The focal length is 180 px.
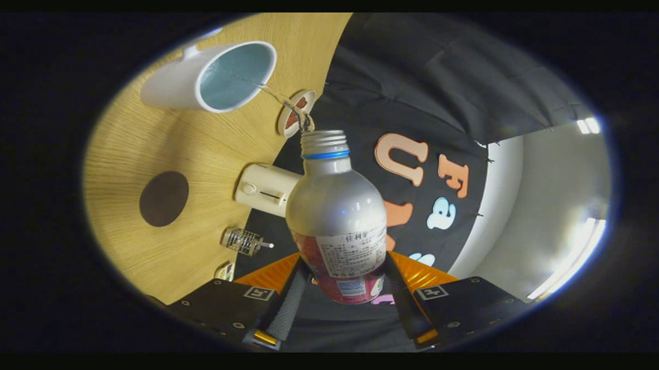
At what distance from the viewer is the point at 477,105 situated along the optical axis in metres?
0.585

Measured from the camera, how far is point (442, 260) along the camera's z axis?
782 mm

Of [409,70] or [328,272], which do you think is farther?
[409,70]

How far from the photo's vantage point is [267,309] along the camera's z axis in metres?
0.062

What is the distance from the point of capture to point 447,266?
787 mm

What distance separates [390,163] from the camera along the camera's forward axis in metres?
0.791

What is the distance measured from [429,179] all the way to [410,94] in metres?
0.487

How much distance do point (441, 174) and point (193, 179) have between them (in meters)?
0.975

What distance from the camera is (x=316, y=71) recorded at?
1.680 feet

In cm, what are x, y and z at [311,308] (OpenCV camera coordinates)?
(-10.4, 70.8, 70.9)

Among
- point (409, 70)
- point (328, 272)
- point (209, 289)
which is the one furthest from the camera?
point (409, 70)

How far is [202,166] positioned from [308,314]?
0.920 m

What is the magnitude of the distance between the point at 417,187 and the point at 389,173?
0.167 meters

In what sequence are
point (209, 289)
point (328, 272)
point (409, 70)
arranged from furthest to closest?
1. point (409, 70)
2. point (328, 272)
3. point (209, 289)

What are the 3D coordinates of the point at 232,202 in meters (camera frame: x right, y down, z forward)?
(-0.272, 0.054, 0.458)

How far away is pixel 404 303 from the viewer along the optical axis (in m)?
0.077

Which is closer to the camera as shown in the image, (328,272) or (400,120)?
(328,272)

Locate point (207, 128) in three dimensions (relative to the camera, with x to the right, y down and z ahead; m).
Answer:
(-0.197, -0.105, 0.229)

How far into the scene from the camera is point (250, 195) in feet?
1.485

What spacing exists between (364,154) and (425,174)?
12.63 inches

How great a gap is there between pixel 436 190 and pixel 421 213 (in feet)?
0.496

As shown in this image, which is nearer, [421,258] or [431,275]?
[431,275]

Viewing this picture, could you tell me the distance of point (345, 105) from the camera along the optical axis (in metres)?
0.783
